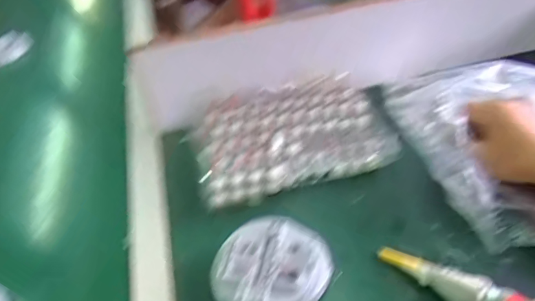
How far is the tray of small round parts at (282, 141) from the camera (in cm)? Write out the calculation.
Endpoints: (200, 191), (398, 136)
Actual span ≈ 28.0 cm
Span in pixels = √((398 − 200)² + (191 − 136)²) = 205 px
Focal length ≈ 440 px
Distance = focal length × actual span ÷ span in pixels = 440 × 28.0 ÷ 205 = 60.1 cm
